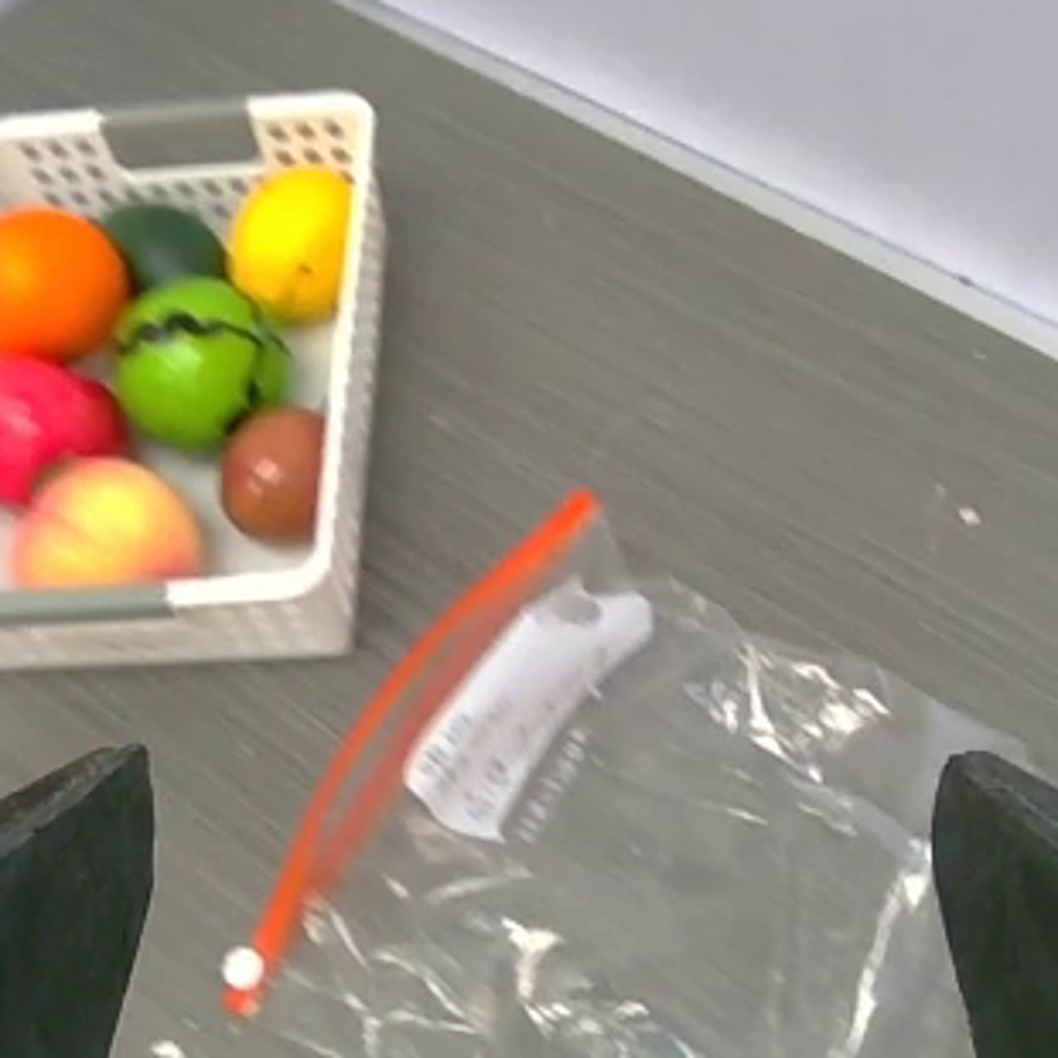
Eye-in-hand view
In a left-to-right scan of the image, is the orange fruit at (42, 278) met after or before the midpoint?
before
Starting at the orange fruit at (42, 278) and applying the offset to the lemon at (284, 244) twice, on which side of the lemon at (284, 244) do you land, right or left?
right
